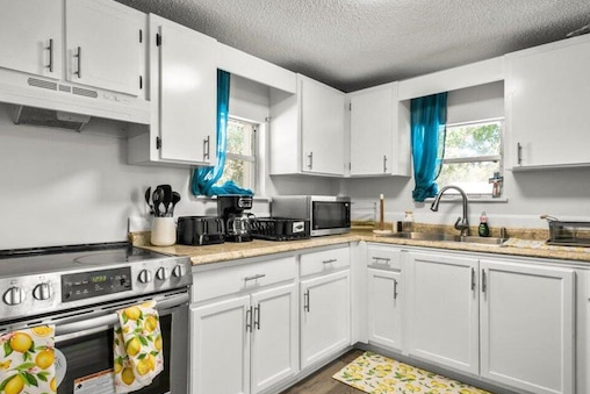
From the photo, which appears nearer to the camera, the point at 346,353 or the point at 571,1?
the point at 571,1

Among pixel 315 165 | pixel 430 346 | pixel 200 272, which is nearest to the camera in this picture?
pixel 200 272

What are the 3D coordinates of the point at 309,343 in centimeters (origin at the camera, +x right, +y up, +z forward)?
(9, -99, 239)

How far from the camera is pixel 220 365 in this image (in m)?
1.85

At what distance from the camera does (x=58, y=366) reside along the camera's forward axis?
129 centimetres

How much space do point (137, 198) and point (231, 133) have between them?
1.01 metres

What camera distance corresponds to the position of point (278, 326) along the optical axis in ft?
7.13

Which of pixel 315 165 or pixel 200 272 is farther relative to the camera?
pixel 315 165

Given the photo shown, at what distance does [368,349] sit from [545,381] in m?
1.17

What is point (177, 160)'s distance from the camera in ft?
6.83

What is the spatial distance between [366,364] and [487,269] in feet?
3.63

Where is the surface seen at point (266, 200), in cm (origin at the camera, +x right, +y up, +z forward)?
(-25, -3, 303)

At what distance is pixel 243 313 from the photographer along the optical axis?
1.96 m

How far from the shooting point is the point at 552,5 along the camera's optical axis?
6.97 ft

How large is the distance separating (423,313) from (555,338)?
0.75m

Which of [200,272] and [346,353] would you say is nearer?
[200,272]

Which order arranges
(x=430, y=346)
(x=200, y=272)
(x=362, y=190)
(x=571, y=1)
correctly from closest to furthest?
(x=200, y=272), (x=571, y=1), (x=430, y=346), (x=362, y=190)

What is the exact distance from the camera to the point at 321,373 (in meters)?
2.52

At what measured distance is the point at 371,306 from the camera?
9.16 feet

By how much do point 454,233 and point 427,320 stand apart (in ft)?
2.88

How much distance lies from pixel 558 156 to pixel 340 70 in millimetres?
1764

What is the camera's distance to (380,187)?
3.56m

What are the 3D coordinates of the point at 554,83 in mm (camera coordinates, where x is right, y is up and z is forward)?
(1710, 752, 2394)
